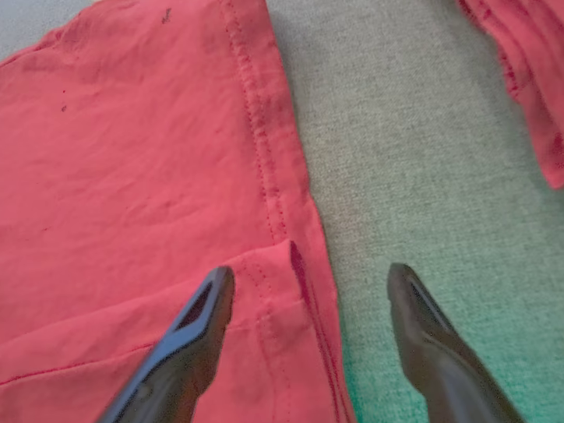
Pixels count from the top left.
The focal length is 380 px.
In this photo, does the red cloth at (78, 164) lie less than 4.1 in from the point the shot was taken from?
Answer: no
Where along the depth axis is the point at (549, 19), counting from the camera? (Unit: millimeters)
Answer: Looks like 94 mm.
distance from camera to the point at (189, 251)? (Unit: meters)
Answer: Somewhere near 0.133 m.
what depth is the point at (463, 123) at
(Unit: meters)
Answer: The camera is 0.130 m from the point at (463, 123).
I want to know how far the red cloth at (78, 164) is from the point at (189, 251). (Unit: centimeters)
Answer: Somewhere around 7.2 cm.
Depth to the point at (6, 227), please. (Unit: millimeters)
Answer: Approximately 164 mm.
